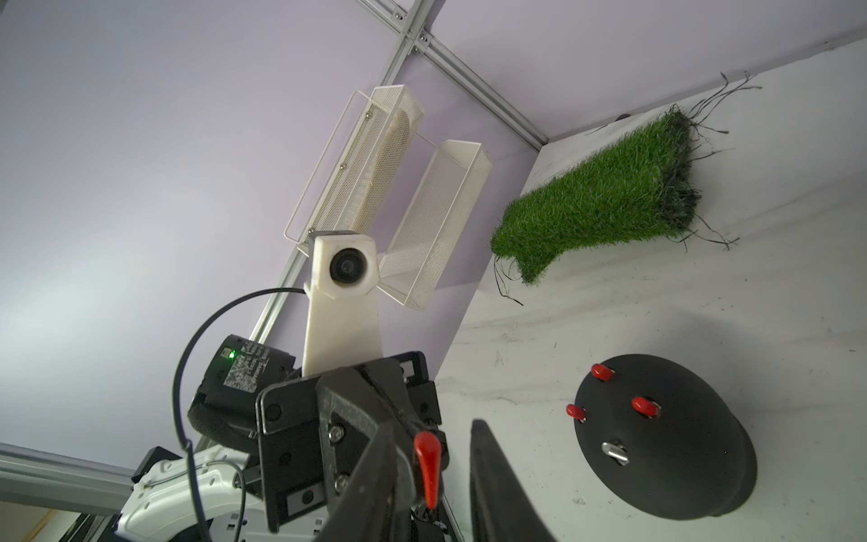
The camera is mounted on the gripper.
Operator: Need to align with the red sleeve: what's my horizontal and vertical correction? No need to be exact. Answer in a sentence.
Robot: Move 0 cm to the left and 1 cm down to align with the red sleeve.
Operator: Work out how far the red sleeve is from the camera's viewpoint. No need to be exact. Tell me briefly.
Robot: Roughly 10 cm.
